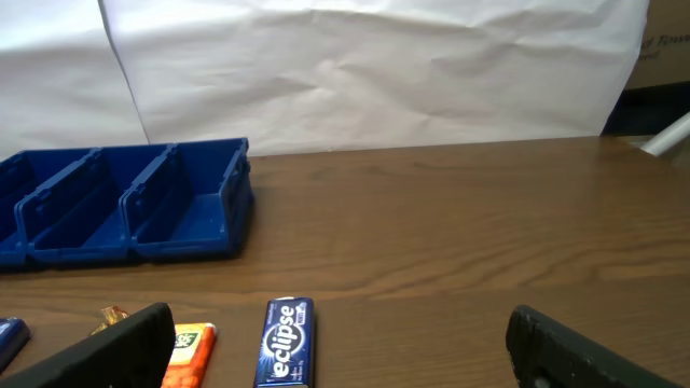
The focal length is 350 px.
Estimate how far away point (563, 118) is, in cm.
61.9
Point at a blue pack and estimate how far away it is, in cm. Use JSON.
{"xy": [286, 354], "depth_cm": 25.2}
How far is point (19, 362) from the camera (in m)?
0.284
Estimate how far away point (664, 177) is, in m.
0.502
